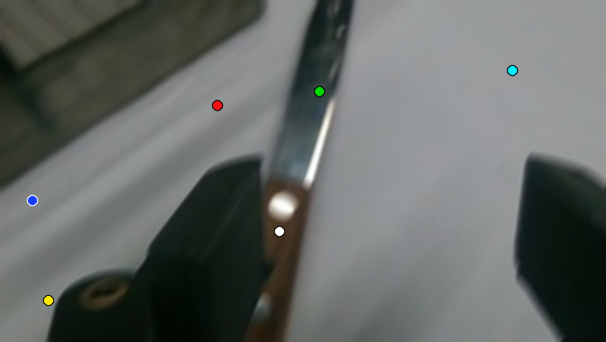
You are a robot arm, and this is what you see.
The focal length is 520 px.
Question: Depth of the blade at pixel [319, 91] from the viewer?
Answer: 6.6 in.

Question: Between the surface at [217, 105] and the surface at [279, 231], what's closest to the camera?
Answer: The surface at [279, 231].

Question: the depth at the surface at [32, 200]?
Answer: 5.9 in.

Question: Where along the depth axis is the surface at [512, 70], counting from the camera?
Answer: 7.1 in.

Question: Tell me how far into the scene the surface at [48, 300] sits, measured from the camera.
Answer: 5.3 in.

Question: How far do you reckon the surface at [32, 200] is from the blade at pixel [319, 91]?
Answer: 3.5 in.

